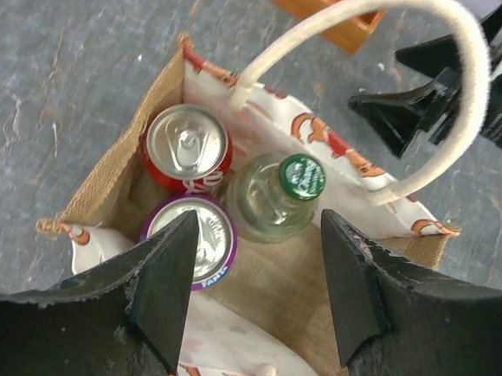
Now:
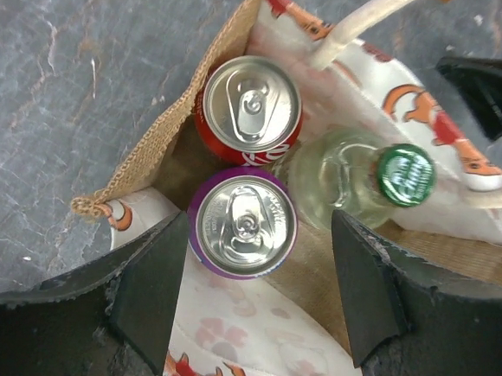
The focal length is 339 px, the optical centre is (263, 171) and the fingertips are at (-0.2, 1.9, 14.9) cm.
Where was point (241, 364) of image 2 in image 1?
[196, 364]
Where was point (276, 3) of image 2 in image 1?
[195, 63]
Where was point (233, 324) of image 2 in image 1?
[190, 336]
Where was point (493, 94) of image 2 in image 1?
[390, 120]
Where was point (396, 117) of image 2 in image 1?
[303, 141]
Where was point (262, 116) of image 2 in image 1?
[196, 150]
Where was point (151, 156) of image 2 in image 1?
[103, 186]
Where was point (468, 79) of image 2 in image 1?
[371, 111]
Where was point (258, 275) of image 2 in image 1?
[204, 282]
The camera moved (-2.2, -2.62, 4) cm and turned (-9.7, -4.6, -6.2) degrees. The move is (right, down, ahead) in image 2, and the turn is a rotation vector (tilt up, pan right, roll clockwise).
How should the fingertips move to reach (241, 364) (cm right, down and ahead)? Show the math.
Match in image 1: (196, 364)
Lens distortion: small
With the camera's turn undone = (196, 364) rotated by (9.7, 4.6, 6.2) degrees = (212, 286)
Shift in y = 286 - 364 = -78 px
Pixels from centre = 286 - 171 = 115 px
Depth = (focal length * move down - pixels from centre * move ahead) / shift = (339 * (-2.62) - 115 * 4) / (-78) = (-888.18 - 460) / (-78) = -1348.18 / (-78) = 17.3 cm
Right of the camera: about -1.1 cm
Down from the camera: about 10.0 cm
From the fingertips = (right, down, depth) - fingertips = (-1.1, 10.0, 17.3) - (-0.2, 1.9, 14.9) = (-0.9, 8.1, 2.4) cm
Would the fingertips close on that exact spot? no
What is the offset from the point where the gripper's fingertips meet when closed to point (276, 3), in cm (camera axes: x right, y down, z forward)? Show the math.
Match in image 1: (195, 63)
Lens distortion: small
With the camera's turn undone = (195, 63) rotated by (9.7, 4.6, 6.2) degrees = (235, -9)
Shift in x = 235 - 276 = -41 px
Pixels from centre = 235 - 263 = -28 px
Depth = (focal length * move right - pixels from centre * move ahead) / shift = (339 * (-2.2) - (-28) * 4) / (-41) = (-745.8 - (-112)) / (-41) = -633.8 / (-41) = 15.5 cm
Right of the camera = (x - centre x) * depth / focal length = (276 - 263) * 15.5 / 339 = 0.6 cm
Down from the camera = (y - centre y) * depth / focal length = (3 - 171) * 15.5 / 339 = -7.7 cm
From the fingertips = (right, down, depth) - fingertips = (0.6, -7.7, 15.5) - (-0.2, 1.9, 14.9) = (0.8, -9.6, 0.6) cm
Would the fingertips close on that exact spot? no
